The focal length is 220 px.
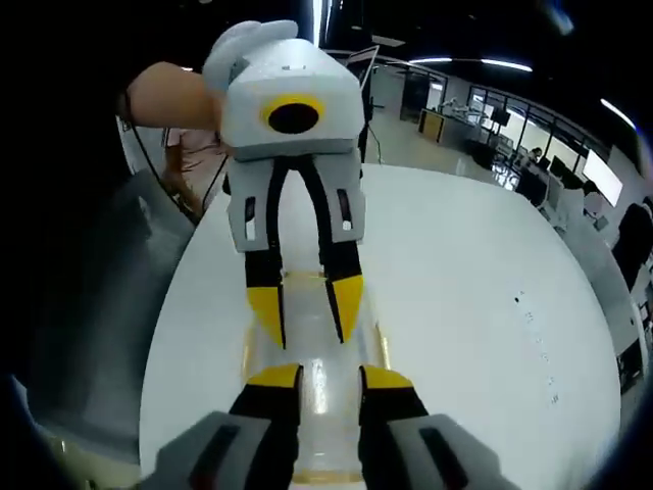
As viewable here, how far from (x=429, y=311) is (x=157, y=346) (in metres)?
0.374

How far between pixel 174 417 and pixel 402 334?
29.6 cm

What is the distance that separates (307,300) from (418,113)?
21.140ft

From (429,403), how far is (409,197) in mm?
436

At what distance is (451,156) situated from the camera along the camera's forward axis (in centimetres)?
328.7

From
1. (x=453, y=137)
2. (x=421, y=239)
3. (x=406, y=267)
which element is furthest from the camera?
(x=453, y=137)

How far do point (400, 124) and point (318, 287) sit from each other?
627.5 cm

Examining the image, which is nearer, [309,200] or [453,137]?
[309,200]

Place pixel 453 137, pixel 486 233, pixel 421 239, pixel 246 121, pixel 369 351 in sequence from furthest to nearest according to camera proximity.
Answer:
pixel 453 137
pixel 486 233
pixel 421 239
pixel 369 351
pixel 246 121

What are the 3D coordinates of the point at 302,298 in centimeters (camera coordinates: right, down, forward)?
(-3.2, 4.7, 27.6)

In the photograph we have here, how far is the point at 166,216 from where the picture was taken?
31.6cm

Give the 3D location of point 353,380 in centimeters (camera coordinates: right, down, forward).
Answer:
(2.8, 12.7, 20.7)

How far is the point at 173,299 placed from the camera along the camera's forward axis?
259mm

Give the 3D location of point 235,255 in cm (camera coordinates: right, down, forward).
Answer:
(-14.7, -1.1, 32.4)

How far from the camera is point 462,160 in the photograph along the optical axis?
3230 millimetres

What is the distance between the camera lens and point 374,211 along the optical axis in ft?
1.376

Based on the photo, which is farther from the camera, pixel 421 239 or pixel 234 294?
pixel 421 239

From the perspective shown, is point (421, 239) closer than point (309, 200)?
Yes

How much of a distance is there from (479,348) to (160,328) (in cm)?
44.2

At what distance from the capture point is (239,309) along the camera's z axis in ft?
0.850

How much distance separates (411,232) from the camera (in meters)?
0.382

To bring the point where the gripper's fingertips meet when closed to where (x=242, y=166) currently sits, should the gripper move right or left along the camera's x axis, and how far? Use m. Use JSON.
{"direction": "left", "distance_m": 0.066}

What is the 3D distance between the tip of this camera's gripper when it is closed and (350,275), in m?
0.049

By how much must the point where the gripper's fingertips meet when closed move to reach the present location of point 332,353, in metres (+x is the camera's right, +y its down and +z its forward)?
(-0.006, 0.047, 0.100)

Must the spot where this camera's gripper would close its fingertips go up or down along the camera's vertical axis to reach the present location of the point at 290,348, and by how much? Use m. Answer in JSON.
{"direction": "down", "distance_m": 0.042}

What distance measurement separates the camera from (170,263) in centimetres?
31.4

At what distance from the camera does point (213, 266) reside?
0.305m
